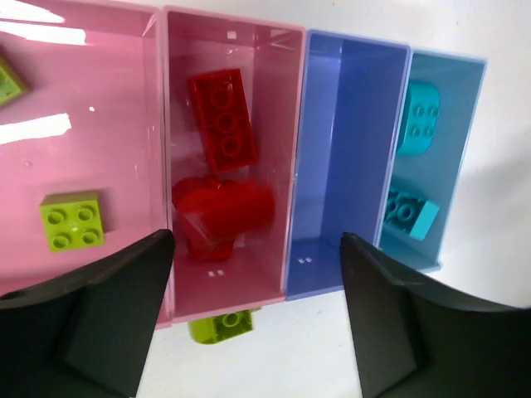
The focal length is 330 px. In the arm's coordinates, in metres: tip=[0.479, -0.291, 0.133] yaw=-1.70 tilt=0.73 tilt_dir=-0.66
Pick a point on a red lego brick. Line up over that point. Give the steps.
Red lego brick: pixel (218, 95)
Going straight down, the gripper lands at: (210, 199)
Gap right in the picture: about 0.010 m
Gap up in the picture: about 0.066 m
Picture right, in the arm's axes = (cos(yaw), sin(yaw)) = (cos(-1.70), sin(-1.70)) = (-0.129, -0.992)
Picture up, in the arm's axes = (-sin(yaw), cos(yaw)) = (0.992, -0.129)
Move = gap right * picture right + gap up * picture up = 0.010 * (-0.129, -0.992) + 0.066 * (0.992, -0.129) = (0.064, -0.018) m
New position = tip + move = (0.479, -0.291) + (0.064, -0.018) = (0.543, -0.309) m
Distance to move = sqrt(0.064^2 + (-0.018)^2) = 0.066 m
Lined up before the move (within 0.02 m)? 0.066 >= 0.02, so no
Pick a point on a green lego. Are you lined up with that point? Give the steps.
Green lego: pixel (70, 215)
Going straight down, the gripper lands at: (210, 199)
Gap right in the picture: about -0.084 m
Gap up in the picture: about -0.007 m
Picture right, in the arm's axes = (cos(yaw), sin(yaw)) = (cos(-1.70), sin(-1.70)) = (-0.129, -0.992)
Picture up, in the arm's axes = (-sin(yaw), cos(yaw)) = (0.992, -0.129)
Move = gap right * picture right + gap up * picture up = -0.084 * (-0.129, -0.992) + (-0.007) * (0.992, -0.129) = (0.004, 0.084) m
New position = tip + move = (0.479, -0.291) + (0.004, 0.084) = (0.483, -0.207) m
Distance to move = sqrt(0.004^2 + 0.084^2) = 0.084 m
Lined up (within 0.02 m)? 0.084 >= 0.02, so no
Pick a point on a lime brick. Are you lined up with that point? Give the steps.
Lime brick: pixel (13, 87)
Going straight down, the gripper lands at: (210, 199)
Gap right in the picture: about -0.101 m
Gap up in the picture: about 0.068 m
Picture right, in the arm's axes = (cos(yaw), sin(yaw)) = (cos(-1.70), sin(-1.70)) = (-0.129, -0.992)
Picture up, in the arm's axes = (-sin(yaw), cos(yaw)) = (0.992, -0.129)
Move = gap right * picture right + gap up * picture up = -0.101 * (-0.129, -0.992) + 0.068 * (0.992, -0.129) = (0.080, 0.091) m
New position = tip + move = (0.479, -0.291) + (0.080, 0.091) = (0.559, -0.200) m
Distance to move = sqrt(0.080^2 + 0.091^2) = 0.121 m
Lined up (within 0.02 m)? 0.121 >= 0.02, so no
